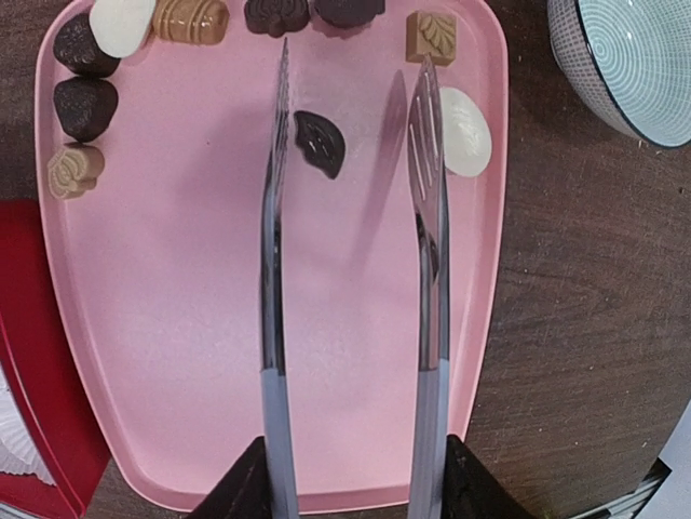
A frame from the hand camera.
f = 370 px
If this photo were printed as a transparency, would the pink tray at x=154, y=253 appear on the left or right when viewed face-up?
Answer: Left.
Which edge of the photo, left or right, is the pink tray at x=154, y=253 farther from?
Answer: Right.
